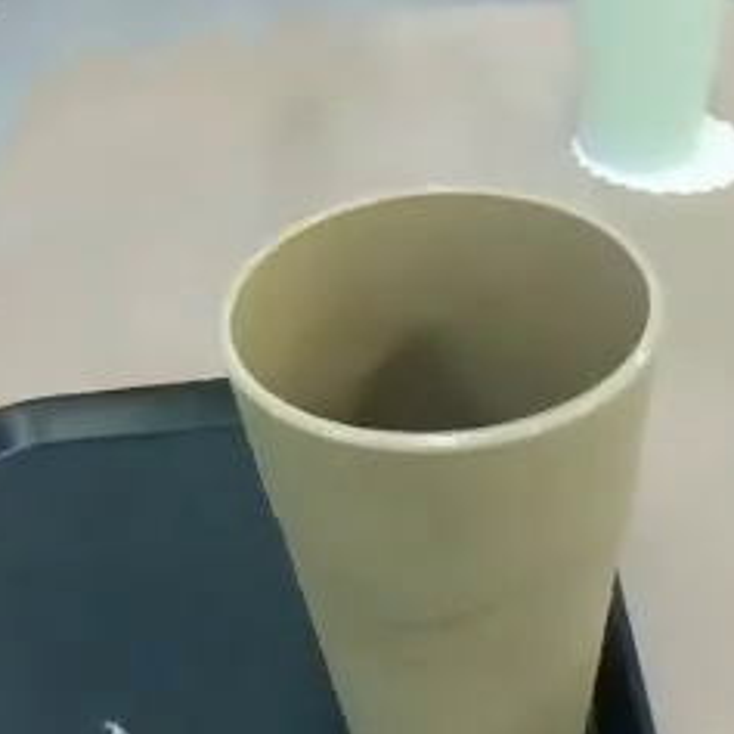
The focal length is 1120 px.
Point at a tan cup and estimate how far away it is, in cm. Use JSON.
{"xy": [444, 503], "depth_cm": 19.1}
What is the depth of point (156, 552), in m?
0.379
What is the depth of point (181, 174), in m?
0.588
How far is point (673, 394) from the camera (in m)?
0.432
